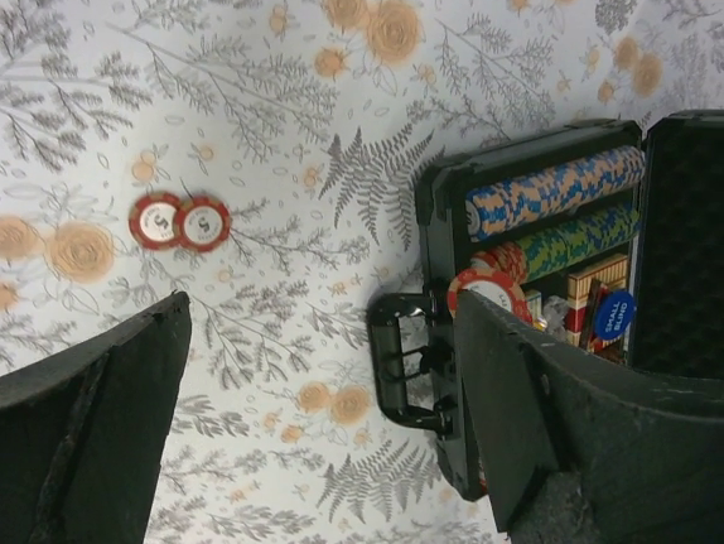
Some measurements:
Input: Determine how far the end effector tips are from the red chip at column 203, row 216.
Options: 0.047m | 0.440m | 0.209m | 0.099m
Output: 0.209m
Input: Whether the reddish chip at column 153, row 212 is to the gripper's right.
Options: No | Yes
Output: No
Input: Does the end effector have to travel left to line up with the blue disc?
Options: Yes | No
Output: No
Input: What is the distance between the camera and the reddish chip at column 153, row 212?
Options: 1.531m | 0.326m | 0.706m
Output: 0.326m
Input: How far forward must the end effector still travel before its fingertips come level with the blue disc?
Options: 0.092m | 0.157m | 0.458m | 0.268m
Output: 0.157m
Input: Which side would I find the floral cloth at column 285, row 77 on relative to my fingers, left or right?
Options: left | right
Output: left
